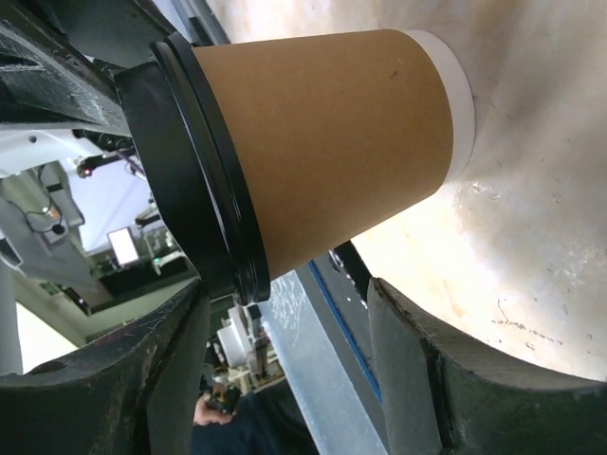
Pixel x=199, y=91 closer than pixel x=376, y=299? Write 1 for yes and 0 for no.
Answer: 1
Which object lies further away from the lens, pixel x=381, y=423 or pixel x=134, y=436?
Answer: pixel x=381, y=423
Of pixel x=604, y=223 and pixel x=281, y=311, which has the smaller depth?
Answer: pixel x=604, y=223
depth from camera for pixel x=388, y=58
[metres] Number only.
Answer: 0.122
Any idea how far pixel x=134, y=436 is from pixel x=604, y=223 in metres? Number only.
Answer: 0.122
